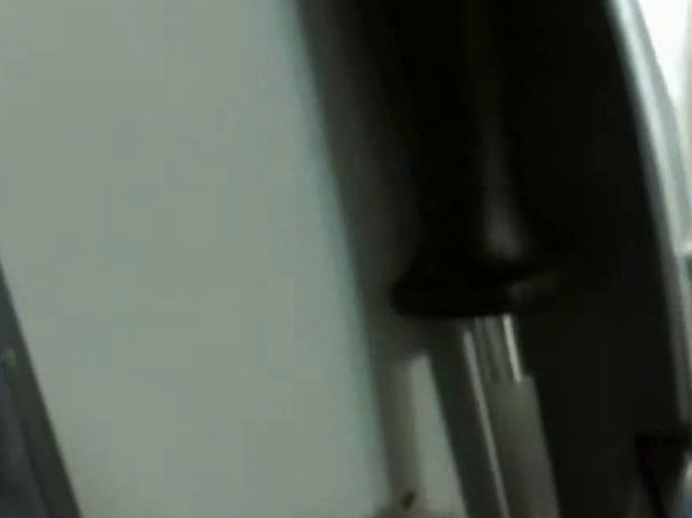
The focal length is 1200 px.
I want to know how far the spot at pixel (236, 56) is from the camera. Answer in cm.
=> Roughly 20.5 cm.
What depth would a depth sensor at the camera report for the spot at pixel (200, 77) (cm)?
=> Roughly 20.2 cm.
Tell me how far into the scene the spot at pixel (48, 48) sits, measured from the camera. Answer in cm.
=> Roughly 18.7 cm.
Depth of the spot at pixel (308, 136) from the viewer (cm)?
=> Roughly 21.1 cm.
What's the z-distance of the spot at pixel (467, 345) from the camera (cm)?
=> Roughly 22.3 cm.
Depth of the spot at pixel (242, 515) from the viewer (cm)?
=> Roughly 20.4 cm.
what depth is the spot at pixel (162, 311) at
Answer in cm.
=> Roughly 19.7 cm.
